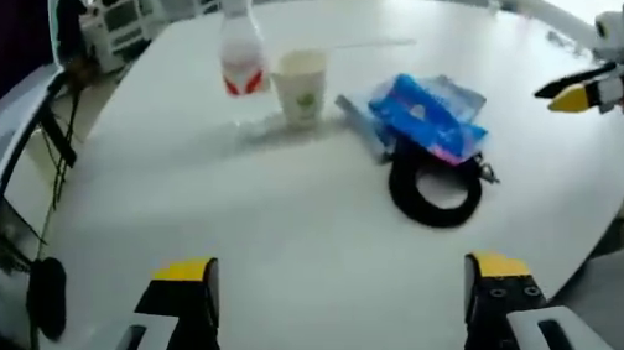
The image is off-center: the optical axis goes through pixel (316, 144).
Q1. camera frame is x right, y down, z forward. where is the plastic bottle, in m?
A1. -0.093, -0.092, 0.253

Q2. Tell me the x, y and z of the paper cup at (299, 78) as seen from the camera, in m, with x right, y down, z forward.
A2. -0.037, -0.076, 0.281

